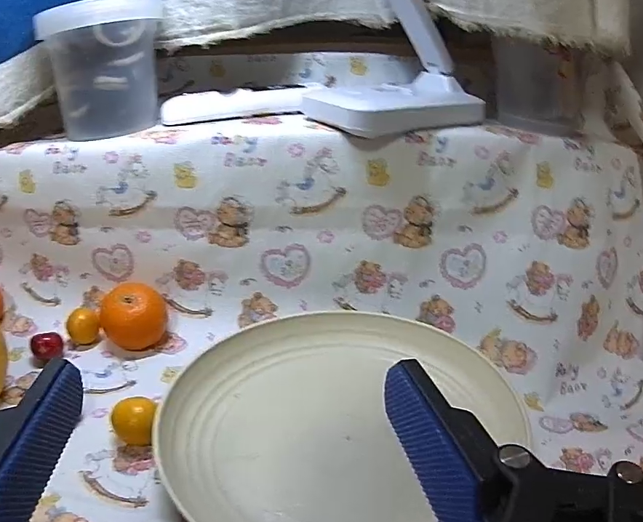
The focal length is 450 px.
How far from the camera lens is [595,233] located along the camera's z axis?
11.96 inches

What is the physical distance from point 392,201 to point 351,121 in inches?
2.53

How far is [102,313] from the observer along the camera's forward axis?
287 mm

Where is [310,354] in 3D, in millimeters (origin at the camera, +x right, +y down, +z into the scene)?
(-6, 61, 289)

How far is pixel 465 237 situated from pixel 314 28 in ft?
0.763

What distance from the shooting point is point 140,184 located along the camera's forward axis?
294 millimetres

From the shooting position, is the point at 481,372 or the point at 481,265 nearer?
the point at 481,372

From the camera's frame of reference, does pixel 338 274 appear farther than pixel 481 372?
Yes

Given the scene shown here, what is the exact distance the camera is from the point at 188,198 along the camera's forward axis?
30.0 cm

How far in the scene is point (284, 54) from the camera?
37.3 cm

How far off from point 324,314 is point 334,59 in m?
0.229

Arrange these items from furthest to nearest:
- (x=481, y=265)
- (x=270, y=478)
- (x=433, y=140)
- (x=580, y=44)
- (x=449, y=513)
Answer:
(x=481, y=265) → (x=433, y=140) → (x=580, y=44) → (x=270, y=478) → (x=449, y=513)

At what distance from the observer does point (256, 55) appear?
37.5cm

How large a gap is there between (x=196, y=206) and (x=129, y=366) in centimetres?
12.2

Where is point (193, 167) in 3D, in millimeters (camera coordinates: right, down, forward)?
(-87, -64, 293)

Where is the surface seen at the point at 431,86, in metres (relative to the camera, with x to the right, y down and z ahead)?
(0.093, -0.137, 0.334)

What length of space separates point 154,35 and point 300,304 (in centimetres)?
23.7

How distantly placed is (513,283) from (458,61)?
184mm

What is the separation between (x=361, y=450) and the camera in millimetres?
223

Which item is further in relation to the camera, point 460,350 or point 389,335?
point 389,335

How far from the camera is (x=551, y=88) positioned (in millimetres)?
294

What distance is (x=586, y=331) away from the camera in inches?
12.02

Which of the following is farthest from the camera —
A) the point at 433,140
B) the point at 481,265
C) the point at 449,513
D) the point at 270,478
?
the point at 481,265
